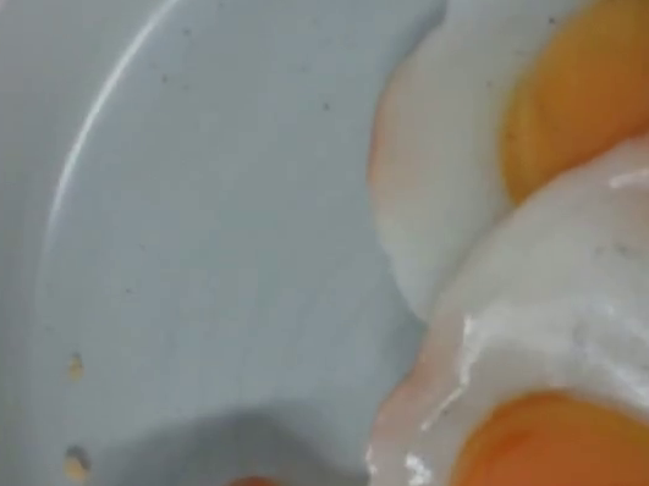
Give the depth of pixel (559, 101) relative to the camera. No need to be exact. Its depth is about 5 inches.
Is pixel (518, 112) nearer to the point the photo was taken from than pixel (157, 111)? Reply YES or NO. YES.
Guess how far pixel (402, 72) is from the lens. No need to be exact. I'd estimate 6 inches.
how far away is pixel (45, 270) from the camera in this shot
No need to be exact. About 7 inches from the camera.
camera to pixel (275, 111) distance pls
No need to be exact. Roughly 6 inches.
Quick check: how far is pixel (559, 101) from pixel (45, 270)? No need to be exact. About 4 inches apart.
